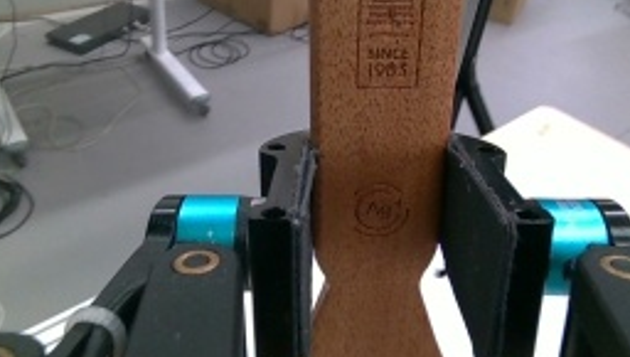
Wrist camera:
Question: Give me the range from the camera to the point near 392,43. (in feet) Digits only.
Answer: 0.3

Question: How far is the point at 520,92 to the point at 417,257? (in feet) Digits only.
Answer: 7.6

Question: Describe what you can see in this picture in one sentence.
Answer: A brown, wood-like piece with dark printed markings stands between the two black jaws of a gripper with teal parts, with a white surface, a grey floor, cables and a cardboard box behind it.

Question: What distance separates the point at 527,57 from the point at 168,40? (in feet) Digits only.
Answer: 5.3

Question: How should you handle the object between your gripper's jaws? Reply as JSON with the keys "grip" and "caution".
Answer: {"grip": "Keep the jaws flat against both sides with a firm, even squeeze", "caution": "Move slowly so it doesn't twist or slip, and avoid scuffing its surface"}

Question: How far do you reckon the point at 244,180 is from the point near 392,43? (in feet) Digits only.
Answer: 4.9

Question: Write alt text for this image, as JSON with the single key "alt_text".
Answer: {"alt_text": "Black gripper jaws on either side of a speckled brown object with printed markings, above a white surface in a room with a grey floor."}

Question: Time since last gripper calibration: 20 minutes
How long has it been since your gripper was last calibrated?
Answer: It has been 20 minutes since my gripper was last calibrated.

